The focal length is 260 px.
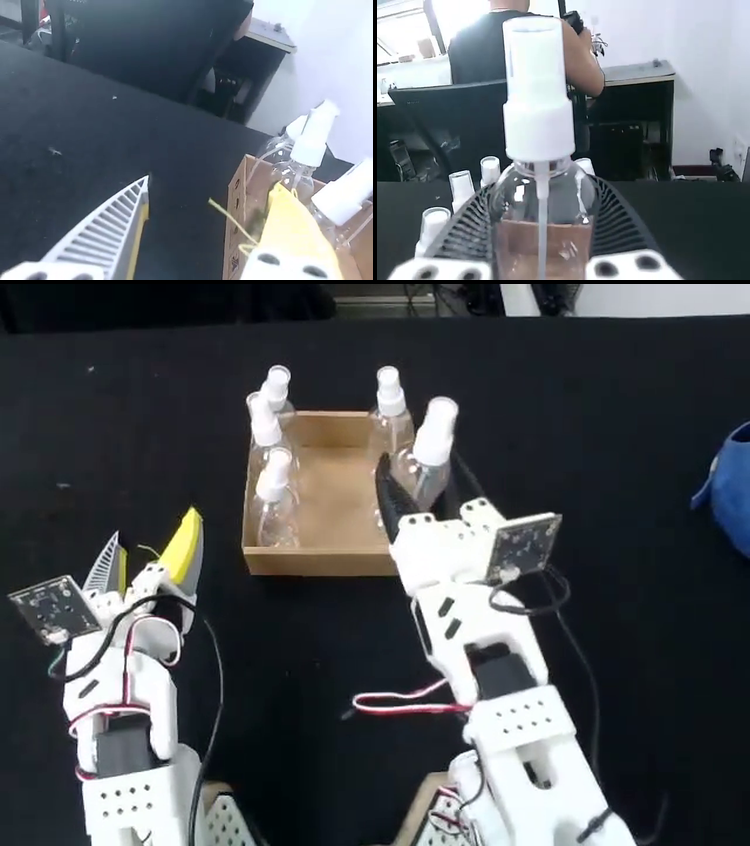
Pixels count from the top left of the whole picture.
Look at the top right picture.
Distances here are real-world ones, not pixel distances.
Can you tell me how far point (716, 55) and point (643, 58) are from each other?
439 mm

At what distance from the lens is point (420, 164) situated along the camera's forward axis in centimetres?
202.7

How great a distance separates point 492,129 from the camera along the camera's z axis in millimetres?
792

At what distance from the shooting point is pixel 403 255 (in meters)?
0.38

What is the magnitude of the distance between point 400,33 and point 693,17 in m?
2.00

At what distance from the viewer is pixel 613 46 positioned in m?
1.72

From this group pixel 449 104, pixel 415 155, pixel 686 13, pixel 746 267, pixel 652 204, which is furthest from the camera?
pixel 415 155

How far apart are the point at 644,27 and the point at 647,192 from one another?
4.857ft

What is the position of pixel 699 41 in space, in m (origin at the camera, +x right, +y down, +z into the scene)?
(0.752, -0.519, 1.434)

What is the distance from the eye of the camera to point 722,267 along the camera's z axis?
27.4cm

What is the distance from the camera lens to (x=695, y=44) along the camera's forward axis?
1.46m

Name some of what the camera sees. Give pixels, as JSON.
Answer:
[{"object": "held bottle", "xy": [537, 192]}]

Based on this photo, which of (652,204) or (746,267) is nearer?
(746,267)

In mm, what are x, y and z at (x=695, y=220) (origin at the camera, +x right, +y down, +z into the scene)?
(174, 107, 343)

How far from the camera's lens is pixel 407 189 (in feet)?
1.82

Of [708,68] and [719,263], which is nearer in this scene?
[719,263]

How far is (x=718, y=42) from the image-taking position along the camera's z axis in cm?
134.9

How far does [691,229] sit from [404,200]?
50.5 cm
